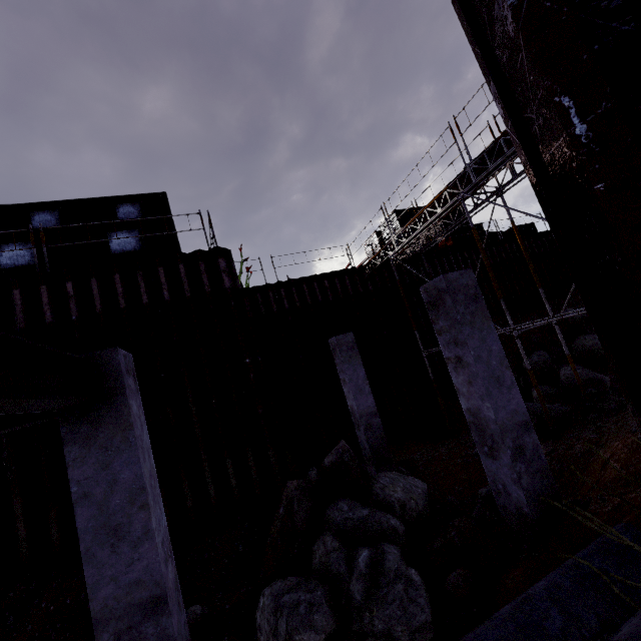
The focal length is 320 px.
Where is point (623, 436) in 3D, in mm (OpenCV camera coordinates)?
(5247, 2003, 5551)

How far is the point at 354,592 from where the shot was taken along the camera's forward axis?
4.23 meters

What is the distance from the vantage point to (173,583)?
336cm

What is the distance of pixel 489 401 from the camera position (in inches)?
182

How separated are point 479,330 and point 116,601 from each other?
5278 mm

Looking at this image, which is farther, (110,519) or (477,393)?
(477,393)

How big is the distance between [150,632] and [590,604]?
3986 millimetres

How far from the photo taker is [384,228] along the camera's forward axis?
2453 centimetres

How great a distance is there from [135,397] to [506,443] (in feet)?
16.0

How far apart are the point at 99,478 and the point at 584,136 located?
13.6ft

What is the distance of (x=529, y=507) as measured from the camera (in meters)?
4.39

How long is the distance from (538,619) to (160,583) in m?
3.43

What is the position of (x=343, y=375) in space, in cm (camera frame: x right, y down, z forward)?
(68, 164, 962)

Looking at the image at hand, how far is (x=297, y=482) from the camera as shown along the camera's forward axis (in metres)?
6.35

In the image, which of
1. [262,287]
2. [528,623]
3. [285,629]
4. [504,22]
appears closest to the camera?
[504,22]

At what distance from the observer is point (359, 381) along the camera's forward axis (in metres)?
9.44

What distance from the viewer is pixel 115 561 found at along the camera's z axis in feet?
9.82

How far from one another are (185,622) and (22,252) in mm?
11037

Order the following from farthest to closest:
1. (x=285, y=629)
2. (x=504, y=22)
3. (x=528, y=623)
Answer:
(x=285, y=629) > (x=528, y=623) > (x=504, y=22)

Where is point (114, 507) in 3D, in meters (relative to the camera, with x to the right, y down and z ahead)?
(-1.98, 1.80, 3.09)

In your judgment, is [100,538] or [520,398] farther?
[520,398]

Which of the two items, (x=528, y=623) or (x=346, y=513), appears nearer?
(x=528, y=623)

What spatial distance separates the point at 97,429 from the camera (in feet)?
10.5
